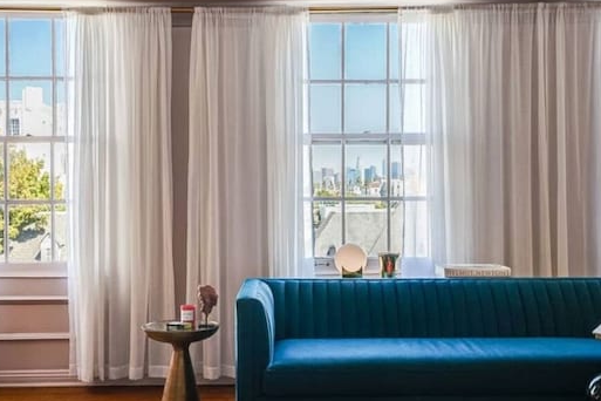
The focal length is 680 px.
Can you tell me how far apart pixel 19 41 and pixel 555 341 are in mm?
3864

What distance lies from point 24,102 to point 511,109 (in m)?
3.27

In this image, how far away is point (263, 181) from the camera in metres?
4.52

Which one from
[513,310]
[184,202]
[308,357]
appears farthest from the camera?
[184,202]

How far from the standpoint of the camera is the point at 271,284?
3952 millimetres

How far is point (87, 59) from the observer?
14.5 feet

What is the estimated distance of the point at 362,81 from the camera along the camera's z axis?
472 cm

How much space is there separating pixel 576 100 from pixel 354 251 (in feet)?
5.86

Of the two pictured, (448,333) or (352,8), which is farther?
(352,8)

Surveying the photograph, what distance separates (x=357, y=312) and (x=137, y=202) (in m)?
1.62

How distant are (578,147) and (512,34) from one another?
859 mm

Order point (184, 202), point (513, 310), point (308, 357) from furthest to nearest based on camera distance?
1. point (184, 202)
2. point (513, 310)
3. point (308, 357)

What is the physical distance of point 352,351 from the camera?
3.40 metres

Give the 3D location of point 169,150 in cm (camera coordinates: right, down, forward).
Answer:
(-86, -33, 446)

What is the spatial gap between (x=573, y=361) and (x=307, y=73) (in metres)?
2.45

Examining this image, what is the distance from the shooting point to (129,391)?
4.38m

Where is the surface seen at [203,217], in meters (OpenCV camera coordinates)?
(-0.64, 0.11, 4.45)

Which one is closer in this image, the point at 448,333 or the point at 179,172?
the point at 448,333

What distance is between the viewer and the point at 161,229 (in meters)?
4.48

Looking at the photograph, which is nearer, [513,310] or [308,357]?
[308,357]

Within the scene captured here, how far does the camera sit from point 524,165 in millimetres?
4522

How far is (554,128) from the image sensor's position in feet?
15.0

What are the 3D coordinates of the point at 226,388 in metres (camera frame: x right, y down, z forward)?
(-0.48, 1.23, 4.44)
